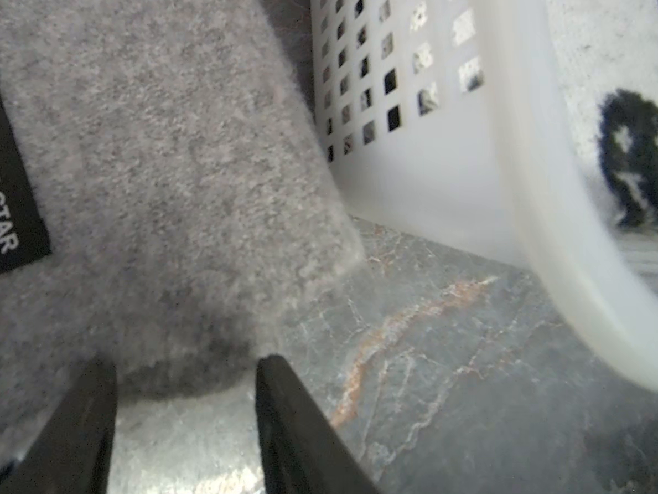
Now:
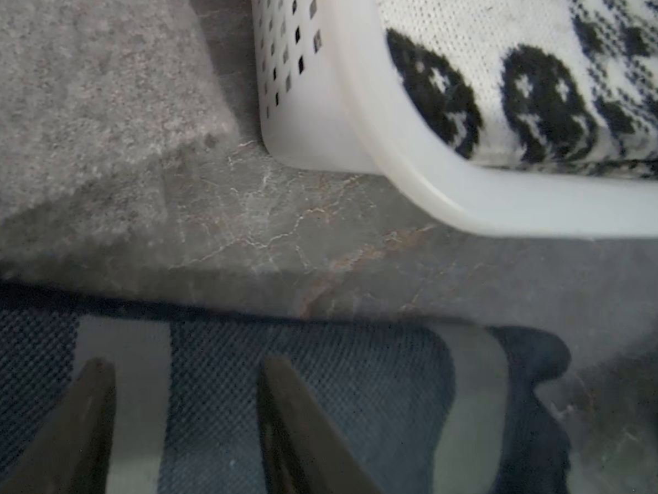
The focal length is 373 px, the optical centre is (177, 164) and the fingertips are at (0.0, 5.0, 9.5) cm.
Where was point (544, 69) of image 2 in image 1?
[645, 119]
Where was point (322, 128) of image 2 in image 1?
[419, 199]
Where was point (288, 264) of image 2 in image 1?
[339, 320]
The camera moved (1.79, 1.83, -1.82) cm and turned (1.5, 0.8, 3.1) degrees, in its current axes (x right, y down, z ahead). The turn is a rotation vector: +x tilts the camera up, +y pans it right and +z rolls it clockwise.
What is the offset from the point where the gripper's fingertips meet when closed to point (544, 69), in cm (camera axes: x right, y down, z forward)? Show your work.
In image 1: (645, 119)
Lens distortion: small
Without the rotation = (645, 119) rotated by (-1.5, -0.8, -3.1) degrees = (627, 105)
Parallax in x = 627 - 544 = 83 px
Pixels from centre = 627 - 177 = 450 px
Depth = (focal length * move right - pixels from centre * move ahead) / parallax = (373 * 1.79 - 450 * (-1.82)) / 83 = (667.67 - (-819)) / 83 = 1486.67 / 83 = 17.9 cm
Right of the camera: about 17.7 cm
Down from the camera: about -4.3 cm
From the fingertips = (right, down, depth) - fingertips = (17.7, -4.3, 17.9) - (0.0, 5.0, 9.5) = (17.7, -9.3, 8.4) cm
Is that point where the fingertips would close? no
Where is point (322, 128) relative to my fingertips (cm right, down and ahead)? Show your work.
In image 1: (419, 199)
Lens distortion: small
Without the rotation = (419, 199) rotated by (-1.5, -0.8, -3.1) degrees = (414, 196)
Parallax in x = 414 - 322 = 92 px
Pixels from centre = 414 - 177 = 237 px
Depth = (focal length * move right - pixels from centre * move ahead) / parallax = (373 * 1.79 - 237 * (-1.82)) / 92 = (667.67 - (-431.34)) / 92 = 1099.01 / 92 = 11.9 cm
Right of the camera = (x - centre x) * depth / focal length = (322 - 177) * 11.9 / 373 = 4.6 cm
Down from the camera = (y - centre y) * depth / focal length = (128 - 164) * 11.9 / 373 = -1.1 cm
From the fingertips = (right, down, depth) - fingertips = (4.6, -1.1, 11.9) - (0.0, 5.0, 9.5) = (4.6, -6.1, 2.4) cm
Is that point where the fingertips would close? no
